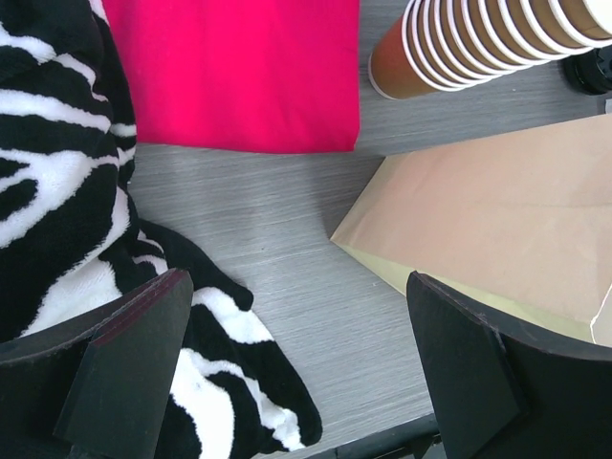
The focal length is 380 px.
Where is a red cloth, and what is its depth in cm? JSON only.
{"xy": [245, 76], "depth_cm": 33.0}
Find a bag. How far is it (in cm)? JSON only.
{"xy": [502, 217], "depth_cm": 20.5}
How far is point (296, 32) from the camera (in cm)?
33.8
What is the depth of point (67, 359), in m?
0.071
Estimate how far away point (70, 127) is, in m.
0.211
